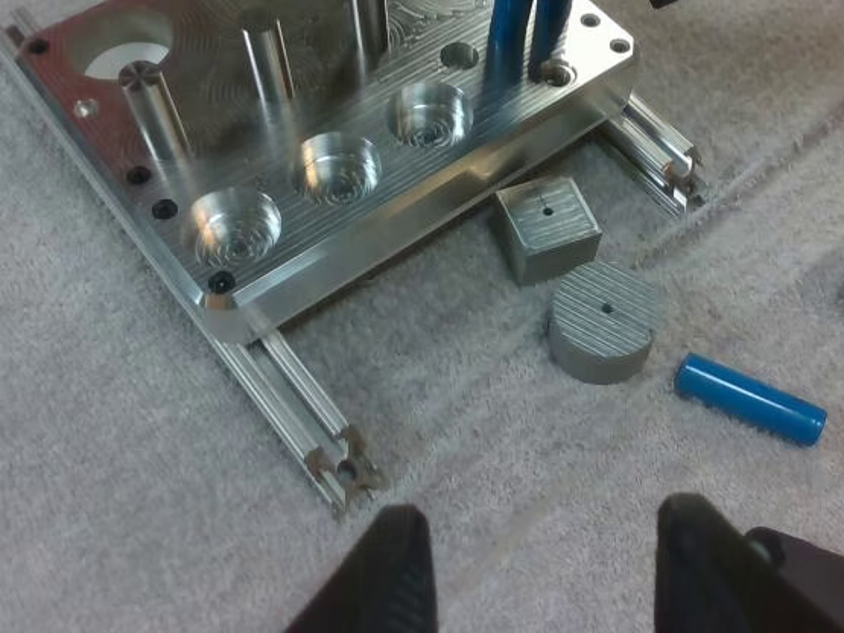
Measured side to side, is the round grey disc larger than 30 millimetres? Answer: yes
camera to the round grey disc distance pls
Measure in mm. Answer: roughly 395 millimetres
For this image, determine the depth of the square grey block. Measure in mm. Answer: roughly 418 millimetres
